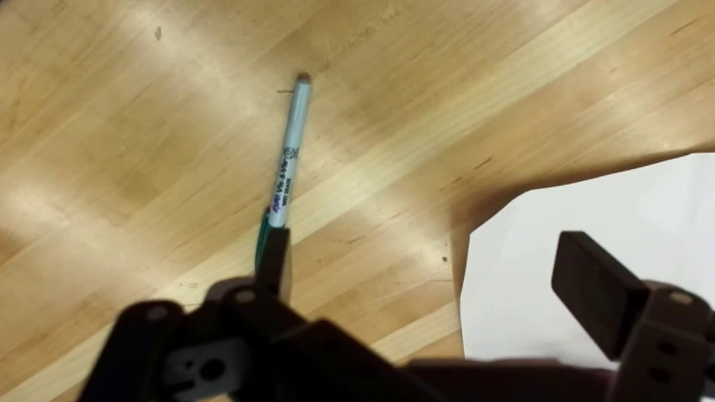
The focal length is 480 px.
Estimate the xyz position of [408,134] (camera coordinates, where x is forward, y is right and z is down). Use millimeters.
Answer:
(276, 29, -38)

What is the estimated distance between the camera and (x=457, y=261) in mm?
327

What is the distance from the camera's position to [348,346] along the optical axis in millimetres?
90

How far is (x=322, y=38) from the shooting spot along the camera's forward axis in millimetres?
246

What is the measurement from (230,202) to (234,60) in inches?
3.47

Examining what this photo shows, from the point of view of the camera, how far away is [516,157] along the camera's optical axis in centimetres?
28.8

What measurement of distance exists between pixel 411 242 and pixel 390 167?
5.8 centimetres

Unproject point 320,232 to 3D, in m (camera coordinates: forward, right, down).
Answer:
(0.309, -0.024, 0.020)

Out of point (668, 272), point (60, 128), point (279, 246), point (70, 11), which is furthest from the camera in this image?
point (668, 272)

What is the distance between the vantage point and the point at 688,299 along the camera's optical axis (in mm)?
118

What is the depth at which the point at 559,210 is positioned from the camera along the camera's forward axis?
0.997 ft

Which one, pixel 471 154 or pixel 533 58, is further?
pixel 471 154

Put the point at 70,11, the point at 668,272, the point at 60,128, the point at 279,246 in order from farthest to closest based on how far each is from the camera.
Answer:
the point at 668,272 → the point at 60,128 → the point at 70,11 → the point at 279,246

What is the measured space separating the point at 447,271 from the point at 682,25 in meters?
0.189

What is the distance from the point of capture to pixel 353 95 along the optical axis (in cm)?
26.3

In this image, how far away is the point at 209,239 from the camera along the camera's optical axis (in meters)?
0.307

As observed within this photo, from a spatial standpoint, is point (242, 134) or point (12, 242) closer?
point (242, 134)

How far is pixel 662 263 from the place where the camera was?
33.1cm

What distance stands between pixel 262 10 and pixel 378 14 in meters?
0.058

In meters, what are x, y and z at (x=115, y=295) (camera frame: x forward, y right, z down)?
(0.327, -0.167, 0.065)

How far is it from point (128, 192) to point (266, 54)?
12.2cm

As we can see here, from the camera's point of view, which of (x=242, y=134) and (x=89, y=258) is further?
(x=89, y=258)
